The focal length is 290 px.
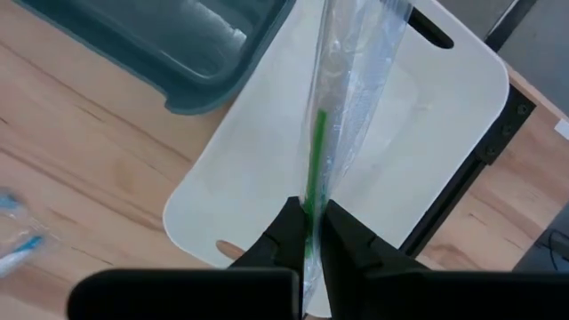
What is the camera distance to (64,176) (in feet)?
0.757

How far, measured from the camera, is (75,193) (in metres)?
0.235

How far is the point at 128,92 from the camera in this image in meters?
0.224

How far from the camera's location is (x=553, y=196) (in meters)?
0.287

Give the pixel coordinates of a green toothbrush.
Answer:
(316, 142)

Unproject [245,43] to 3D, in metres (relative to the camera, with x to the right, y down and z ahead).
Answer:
(-0.029, -0.091, 0.220)

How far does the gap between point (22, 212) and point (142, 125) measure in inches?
4.81

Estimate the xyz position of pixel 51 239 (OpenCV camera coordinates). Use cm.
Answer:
(-19.6, 6.6, 24.0)

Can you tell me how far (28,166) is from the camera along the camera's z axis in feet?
0.743

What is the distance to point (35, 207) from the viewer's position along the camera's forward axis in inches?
9.19

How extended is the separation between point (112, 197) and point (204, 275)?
0.802 ft

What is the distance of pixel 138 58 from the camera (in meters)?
0.209

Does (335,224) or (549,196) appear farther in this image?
(549,196)

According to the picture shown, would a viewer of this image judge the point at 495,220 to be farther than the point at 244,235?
Yes

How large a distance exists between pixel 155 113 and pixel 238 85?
10.5 cm

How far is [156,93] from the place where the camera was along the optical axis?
8.89 inches

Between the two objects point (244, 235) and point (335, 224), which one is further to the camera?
point (244, 235)

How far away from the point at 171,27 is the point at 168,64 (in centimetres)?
2.7
